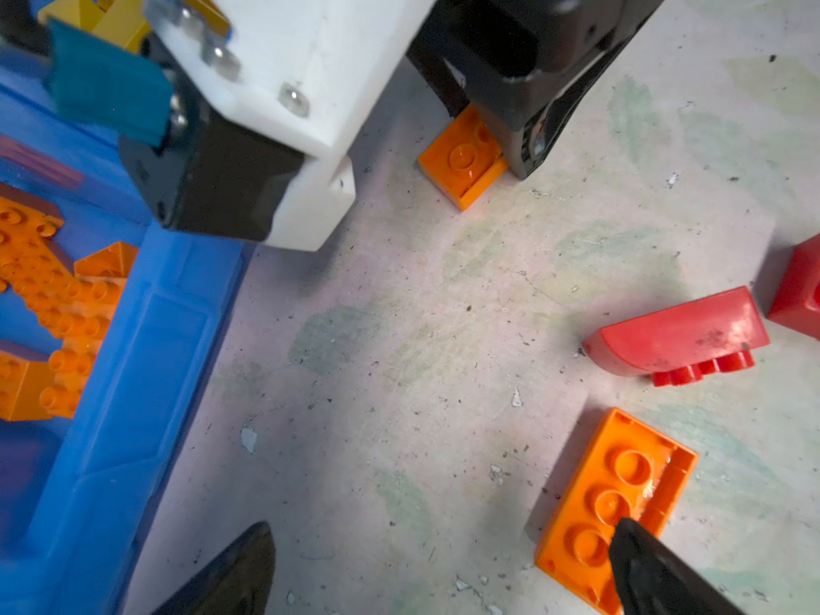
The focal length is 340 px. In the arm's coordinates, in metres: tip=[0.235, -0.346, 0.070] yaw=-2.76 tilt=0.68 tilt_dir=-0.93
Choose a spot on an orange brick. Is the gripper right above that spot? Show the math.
Orange brick: at (462, 163)
Spot straight below the gripper: (469, 478)
Gap right in the picture ≈ 0.003 m
Gap up in the picture ≈ 0.127 m
Picture right, in the arm's axes = (cos(yaw), sin(yaw)) = (cos(-2.76), sin(-2.76)) = (-0.928, -0.372)
Picture up, in the arm's axes = (-sin(yaw), cos(yaw)) = (0.372, -0.928)
Move = gap right × picture right + gap up × picture up = 0.003 × (-0.928, -0.372) + 0.127 × (0.372, -0.928) = (0.044, -0.119) m
Goal = tip + move = (0.235, -0.346) + (0.044, -0.119) = (0.279, -0.465) m
Distance to move = √(0.044² + (-0.119)²) = 0.127 m
Lined up (within 0.02 m)? 0.127 ≥ 0.02, so no
